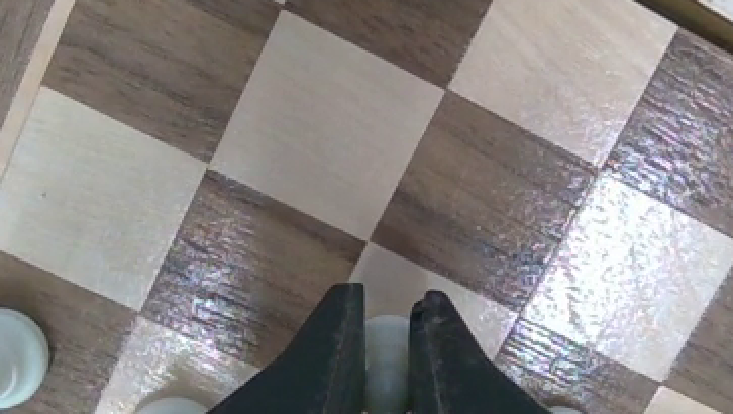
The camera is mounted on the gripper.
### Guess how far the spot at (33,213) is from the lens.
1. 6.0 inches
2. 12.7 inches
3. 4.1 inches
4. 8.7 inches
1

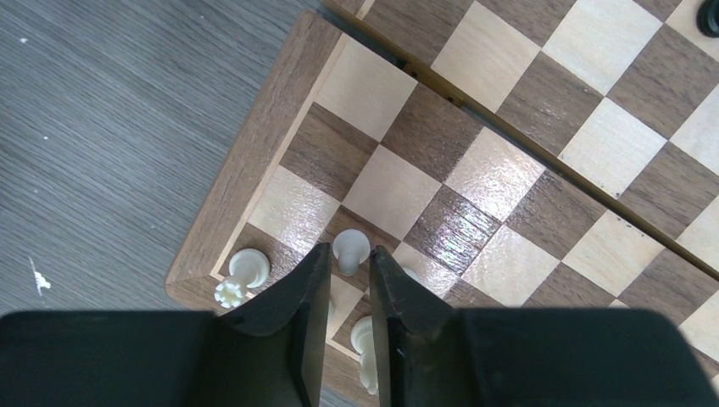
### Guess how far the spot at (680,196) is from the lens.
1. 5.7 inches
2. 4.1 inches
1

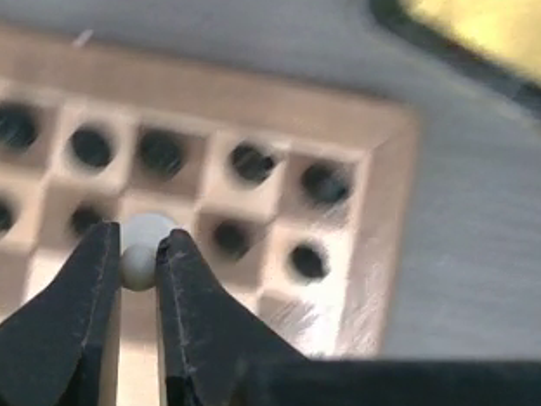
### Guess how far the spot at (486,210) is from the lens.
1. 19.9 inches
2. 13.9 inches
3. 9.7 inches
2

